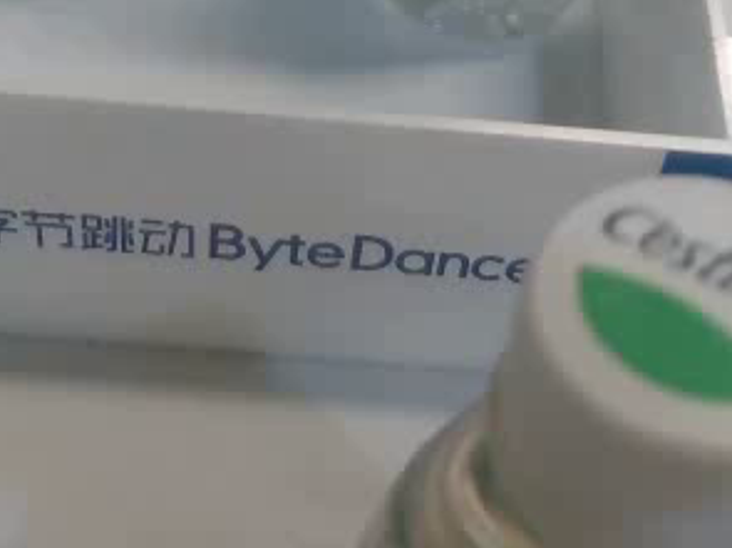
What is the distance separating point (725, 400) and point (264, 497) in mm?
210

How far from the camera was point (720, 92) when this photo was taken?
321 mm

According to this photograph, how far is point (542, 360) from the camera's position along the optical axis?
0.140 metres

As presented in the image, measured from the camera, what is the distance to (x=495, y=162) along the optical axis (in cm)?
30.9

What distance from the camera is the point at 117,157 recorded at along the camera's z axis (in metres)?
0.308

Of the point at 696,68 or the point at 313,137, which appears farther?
the point at 696,68

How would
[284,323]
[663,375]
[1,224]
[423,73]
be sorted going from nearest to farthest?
[663,375] < [1,224] < [284,323] < [423,73]

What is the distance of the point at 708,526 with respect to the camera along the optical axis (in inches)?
5.47

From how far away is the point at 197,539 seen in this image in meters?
0.324

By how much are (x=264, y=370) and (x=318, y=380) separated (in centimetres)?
1.3

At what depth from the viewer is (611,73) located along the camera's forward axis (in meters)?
0.427

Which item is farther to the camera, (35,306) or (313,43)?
(313,43)

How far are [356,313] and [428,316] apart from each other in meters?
0.017

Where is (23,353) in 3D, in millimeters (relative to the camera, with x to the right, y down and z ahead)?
(-81, 19, 350)

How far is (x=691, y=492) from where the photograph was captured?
0.446 ft

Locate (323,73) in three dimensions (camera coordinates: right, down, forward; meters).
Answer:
(-0.012, -0.056, 0.423)

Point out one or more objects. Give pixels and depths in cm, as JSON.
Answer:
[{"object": "box wall", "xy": [217, 226], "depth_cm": 32.4}, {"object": "bottle", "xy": [691, 365], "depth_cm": 13.6}]
